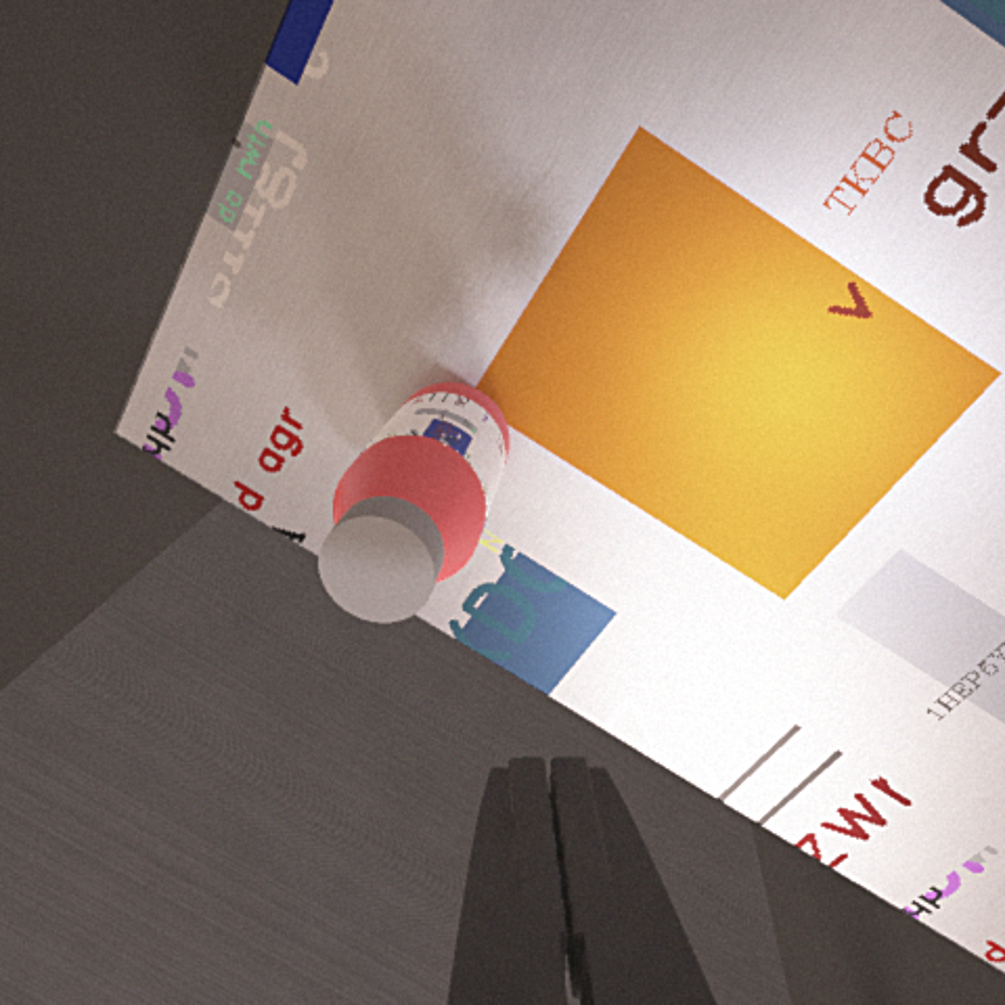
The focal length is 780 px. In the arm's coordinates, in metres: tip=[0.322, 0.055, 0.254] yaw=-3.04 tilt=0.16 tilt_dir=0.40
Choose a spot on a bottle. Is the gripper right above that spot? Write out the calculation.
Bottle: pixel (415, 503)
Spot straight below the gripper: (580, 431)
Gap right in the picture ≈ -0.040 m
Gap up in the picture ≈ 0.008 m (measured parallel to the ground, though from here the point appears below the landing spot)
Picture right, in the arm's axes = (cos(yaw), sin(yaw)) = (cos(-3.04), sin(-3.04)) = (-0.995, -0.101)
Picture up, in the arm's axes = (-sin(yaw), cos(yaw)) = (0.101, -0.995)
Move = gap right × picture right + gap up × picture up = -0.040 × (-0.995, -0.101) + 0.008 × (0.101, -0.995) = (0.041, -0.004) m
New position = tip + move = (0.322, 0.055) + (0.041, -0.004) = (0.363, 0.051) m
Distance to move = √(0.041² + (-0.004)²) = 0.041 m
Lined up (within 0.02 m)? 0.041 ≥ 0.02, so no
